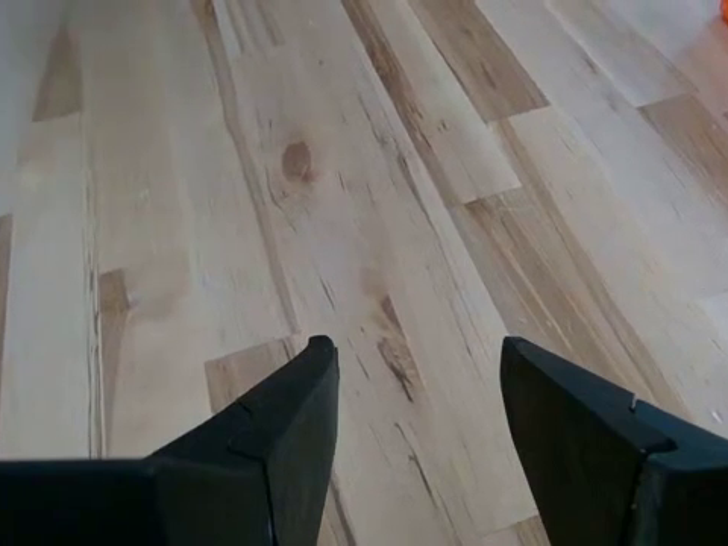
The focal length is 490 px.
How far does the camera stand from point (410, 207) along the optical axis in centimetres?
25.6

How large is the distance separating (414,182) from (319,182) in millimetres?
52

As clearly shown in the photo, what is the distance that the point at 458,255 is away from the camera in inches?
9.40

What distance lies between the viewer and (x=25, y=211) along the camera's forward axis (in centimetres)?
27.2

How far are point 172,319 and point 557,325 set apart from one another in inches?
6.96

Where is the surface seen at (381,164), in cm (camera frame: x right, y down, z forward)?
(1.0, -6.0, 27.2)

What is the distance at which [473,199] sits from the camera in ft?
0.837

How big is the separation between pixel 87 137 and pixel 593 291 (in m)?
0.295

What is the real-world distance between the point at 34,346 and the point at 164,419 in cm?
7.7

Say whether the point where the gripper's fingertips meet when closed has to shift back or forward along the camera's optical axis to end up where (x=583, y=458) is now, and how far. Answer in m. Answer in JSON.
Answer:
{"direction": "back", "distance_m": 0.038}

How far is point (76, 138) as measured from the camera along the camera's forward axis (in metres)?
0.298

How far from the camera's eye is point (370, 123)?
0.947 ft

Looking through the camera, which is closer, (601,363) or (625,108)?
(601,363)

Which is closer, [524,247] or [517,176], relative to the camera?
[524,247]

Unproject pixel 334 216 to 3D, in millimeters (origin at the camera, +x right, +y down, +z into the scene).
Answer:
(-15, -30, 256)

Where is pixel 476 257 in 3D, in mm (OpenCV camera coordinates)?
(55, -8, 238)

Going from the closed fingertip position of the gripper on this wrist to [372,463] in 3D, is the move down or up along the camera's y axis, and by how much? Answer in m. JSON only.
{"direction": "down", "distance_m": 0.057}

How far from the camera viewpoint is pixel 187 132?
295 millimetres

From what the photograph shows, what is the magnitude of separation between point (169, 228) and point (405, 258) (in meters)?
0.124

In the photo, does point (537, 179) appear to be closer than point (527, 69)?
Yes

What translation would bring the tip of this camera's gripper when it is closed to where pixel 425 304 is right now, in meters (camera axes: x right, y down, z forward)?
(0.014, -0.004, 0.118)

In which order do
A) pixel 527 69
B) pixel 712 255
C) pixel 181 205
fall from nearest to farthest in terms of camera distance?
pixel 712 255
pixel 181 205
pixel 527 69

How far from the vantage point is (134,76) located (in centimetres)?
32.4

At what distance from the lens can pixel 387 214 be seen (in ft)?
0.833

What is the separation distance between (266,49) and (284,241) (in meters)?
0.158

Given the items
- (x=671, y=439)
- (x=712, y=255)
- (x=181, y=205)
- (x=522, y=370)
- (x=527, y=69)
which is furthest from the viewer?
(x=527, y=69)

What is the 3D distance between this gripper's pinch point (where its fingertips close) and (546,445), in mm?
33
